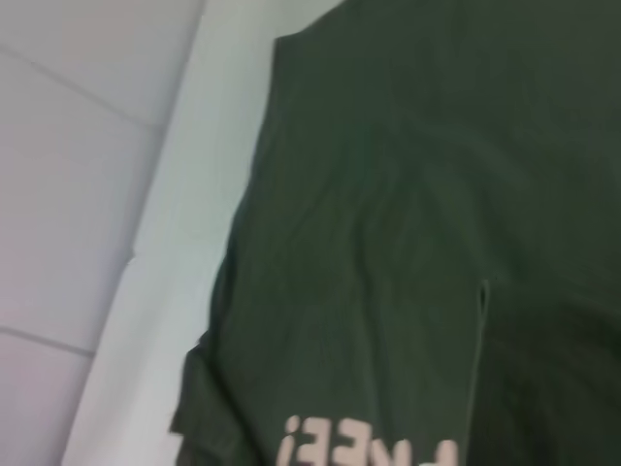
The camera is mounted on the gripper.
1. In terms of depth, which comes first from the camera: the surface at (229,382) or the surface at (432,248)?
surface at (432,248)
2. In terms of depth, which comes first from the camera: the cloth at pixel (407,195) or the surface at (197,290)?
cloth at pixel (407,195)
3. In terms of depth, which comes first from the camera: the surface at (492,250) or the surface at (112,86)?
surface at (492,250)
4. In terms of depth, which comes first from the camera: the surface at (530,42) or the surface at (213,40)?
surface at (530,42)
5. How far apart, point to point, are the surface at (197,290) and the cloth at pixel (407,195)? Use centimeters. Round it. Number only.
32
